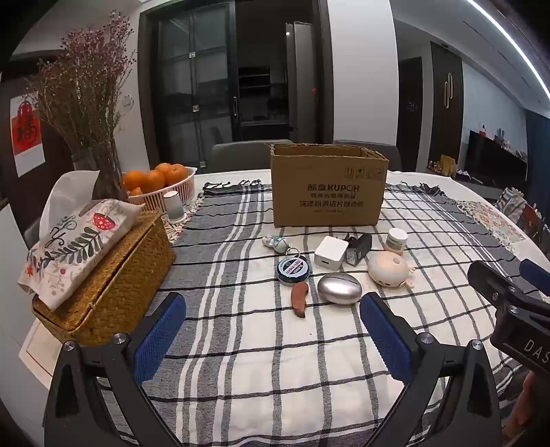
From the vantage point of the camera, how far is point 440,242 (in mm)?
368

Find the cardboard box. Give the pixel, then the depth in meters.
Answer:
[328, 186], 0.387 meters

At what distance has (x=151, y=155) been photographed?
1550 millimetres

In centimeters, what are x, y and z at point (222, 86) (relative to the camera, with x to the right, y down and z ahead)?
(-39.5, -117.6, 135.2)

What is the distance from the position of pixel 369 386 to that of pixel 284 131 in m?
2.28

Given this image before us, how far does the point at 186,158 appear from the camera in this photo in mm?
1689

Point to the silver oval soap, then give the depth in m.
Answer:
[339, 288], 0.265 m

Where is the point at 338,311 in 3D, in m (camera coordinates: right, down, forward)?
(0.089, 0.104, 0.264)

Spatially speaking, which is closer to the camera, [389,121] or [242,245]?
[242,245]

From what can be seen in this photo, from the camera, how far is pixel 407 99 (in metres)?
2.40

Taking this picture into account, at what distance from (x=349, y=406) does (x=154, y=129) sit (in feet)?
6.72

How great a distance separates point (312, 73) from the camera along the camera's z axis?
4.574 feet

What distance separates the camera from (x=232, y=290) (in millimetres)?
304

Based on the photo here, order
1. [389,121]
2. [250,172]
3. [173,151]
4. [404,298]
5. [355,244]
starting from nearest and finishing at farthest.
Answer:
[404,298]
[355,244]
[250,172]
[389,121]
[173,151]

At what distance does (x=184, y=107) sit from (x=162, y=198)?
141.5 cm

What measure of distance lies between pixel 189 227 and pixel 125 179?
1.080ft

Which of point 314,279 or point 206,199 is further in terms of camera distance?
point 206,199

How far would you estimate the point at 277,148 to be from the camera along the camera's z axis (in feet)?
1.59

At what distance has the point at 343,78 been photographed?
1.23m
